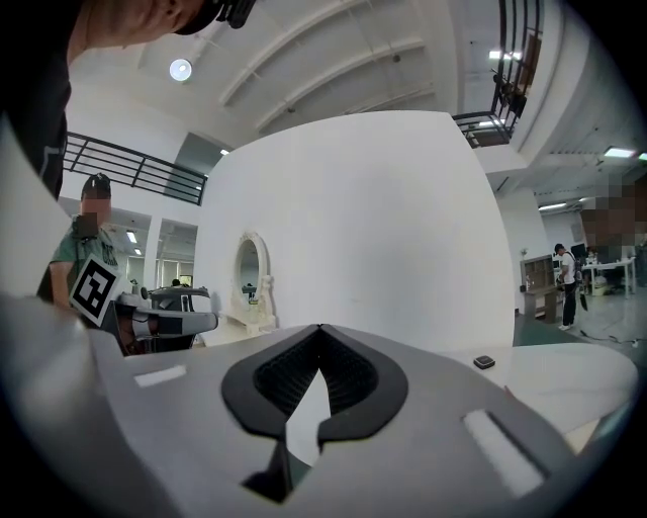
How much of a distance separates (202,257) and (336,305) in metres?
2.647

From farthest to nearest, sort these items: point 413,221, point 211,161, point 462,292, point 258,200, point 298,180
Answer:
point 211,161
point 258,200
point 298,180
point 413,221
point 462,292

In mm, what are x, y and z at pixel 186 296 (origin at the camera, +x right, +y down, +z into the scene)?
(-1480, 454, 1290)

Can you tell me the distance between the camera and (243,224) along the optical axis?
1.532 meters

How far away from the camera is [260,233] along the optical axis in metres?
1.325

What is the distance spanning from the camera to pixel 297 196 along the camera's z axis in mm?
1116

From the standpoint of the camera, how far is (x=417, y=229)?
2.164 ft

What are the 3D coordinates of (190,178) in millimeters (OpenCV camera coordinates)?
(-3385, -1939, 2909)

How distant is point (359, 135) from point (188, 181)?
4.212 m

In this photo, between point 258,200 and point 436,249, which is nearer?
point 436,249

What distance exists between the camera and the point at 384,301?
2.311ft

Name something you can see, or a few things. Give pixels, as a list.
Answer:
- compact (484,361)

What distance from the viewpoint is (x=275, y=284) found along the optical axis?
1.136 m

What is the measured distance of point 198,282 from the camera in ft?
7.628

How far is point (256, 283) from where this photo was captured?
132.6 cm

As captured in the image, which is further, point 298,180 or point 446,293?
point 298,180

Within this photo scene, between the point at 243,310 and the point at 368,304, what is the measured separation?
108.9cm

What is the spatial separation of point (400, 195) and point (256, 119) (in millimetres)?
6277
